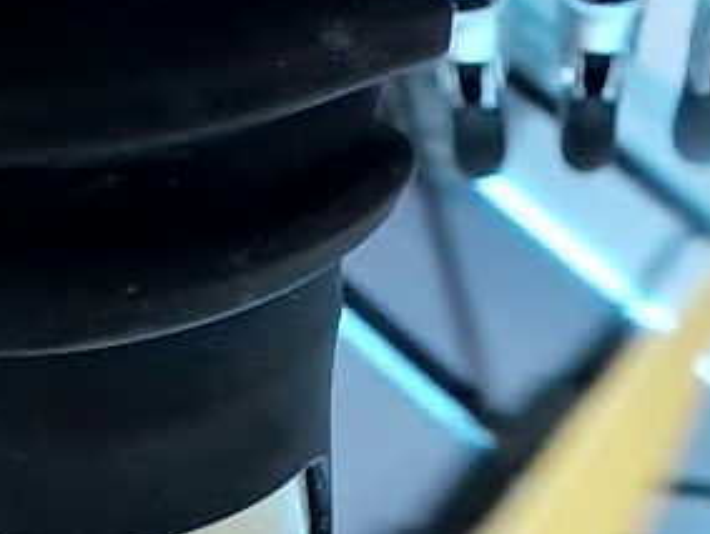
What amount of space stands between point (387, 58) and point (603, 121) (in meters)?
0.126

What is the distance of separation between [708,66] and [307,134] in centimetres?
11.3

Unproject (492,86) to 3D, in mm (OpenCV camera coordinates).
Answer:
(30, -39, 158)

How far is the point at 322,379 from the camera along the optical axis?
0.247 feet

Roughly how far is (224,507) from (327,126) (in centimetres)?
3.5

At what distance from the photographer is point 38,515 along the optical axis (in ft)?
0.229

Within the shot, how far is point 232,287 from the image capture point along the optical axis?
0.059 m

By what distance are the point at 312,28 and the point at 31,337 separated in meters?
0.028

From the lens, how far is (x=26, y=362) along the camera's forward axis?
0.063 metres

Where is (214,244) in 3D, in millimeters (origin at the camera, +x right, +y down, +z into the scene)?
(-10, -2, 59)

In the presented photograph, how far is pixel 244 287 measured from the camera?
5.9cm

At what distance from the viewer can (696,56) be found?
0.144 metres

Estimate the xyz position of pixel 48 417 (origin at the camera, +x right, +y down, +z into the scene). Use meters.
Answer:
(-0.024, 0.012, 0.066)

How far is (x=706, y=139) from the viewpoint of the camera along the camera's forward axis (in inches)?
6.28

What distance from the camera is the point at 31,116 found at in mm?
49

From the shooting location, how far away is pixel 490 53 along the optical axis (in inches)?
5.78
